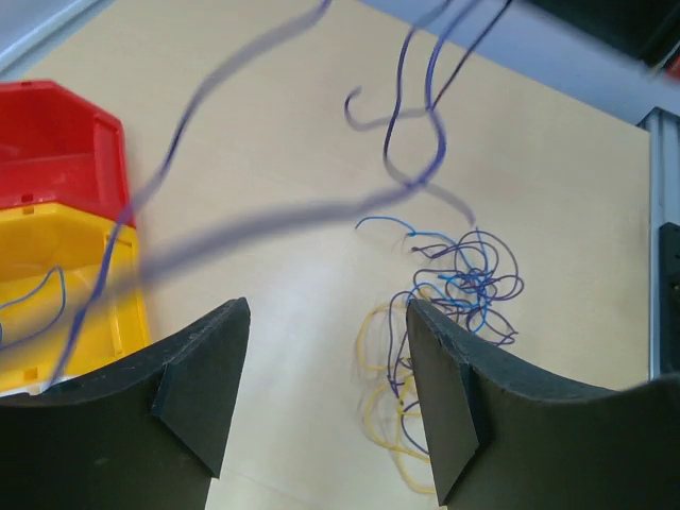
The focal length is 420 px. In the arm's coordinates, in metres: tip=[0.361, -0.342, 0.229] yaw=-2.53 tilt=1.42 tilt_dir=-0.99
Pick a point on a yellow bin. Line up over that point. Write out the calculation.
Yellow bin: pixel (46, 236)
Going straight down, the gripper lands at: (292, 413)
Offset right in the image ≈ -0.185 m
Offset up in the image ≈ 0.103 m
Image right, in the arm's axes = (cos(yaw), sin(yaw)) = (cos(-2.53), sin(-2.53)) = (-0.819, -0.574)
Image up, in the arm's axes = (-sin(yaw), cos(yaw)) = (0.574, -0.819)
Move = offset right × image right + offset up × image up = -0.185 × (-0.819, -0.574) + 0.103 × (0.574, -0.819) = (0.211, 0.022) m
Target = tip + move = (0.361, -0.342) + (0.211, 0.022) = (0.572, -0.320) m
Length of the move = √(0.211² + 0.022²) = 0.212 m
Lined up before the move (within 0.02 m)? 0.212 ≥ 0.02, so no
